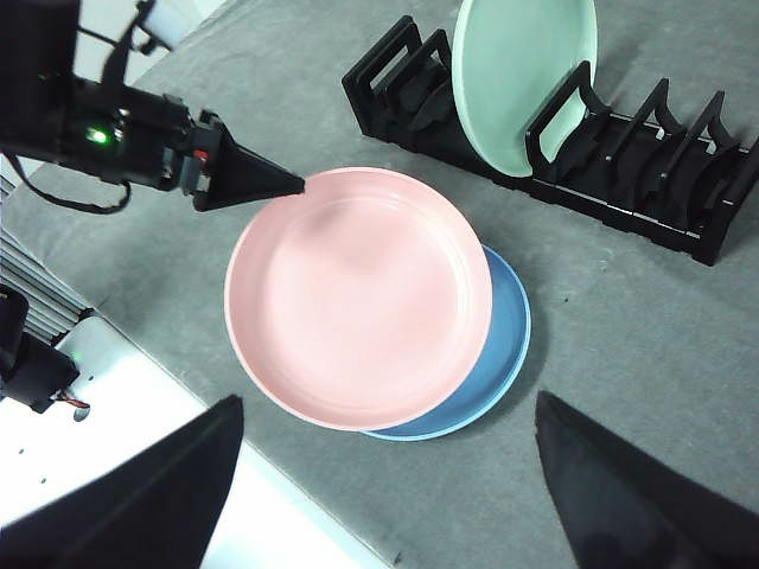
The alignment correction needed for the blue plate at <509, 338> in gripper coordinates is 10cm to the right and 13cm down.
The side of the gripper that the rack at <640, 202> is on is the right.
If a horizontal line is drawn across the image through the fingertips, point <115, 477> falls below it.
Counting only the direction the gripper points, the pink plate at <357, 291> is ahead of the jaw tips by 29cm.
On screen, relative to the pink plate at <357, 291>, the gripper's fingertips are lower.
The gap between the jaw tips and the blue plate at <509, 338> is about 33cm.
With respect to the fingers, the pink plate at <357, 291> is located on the left.
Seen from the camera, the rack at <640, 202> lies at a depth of 46cm.
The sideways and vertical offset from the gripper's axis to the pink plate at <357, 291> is 3cm to the left and 9cm down.
